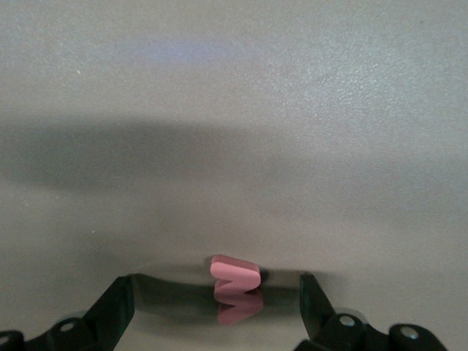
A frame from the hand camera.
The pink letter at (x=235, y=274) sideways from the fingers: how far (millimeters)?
Right: 10 millimeters.
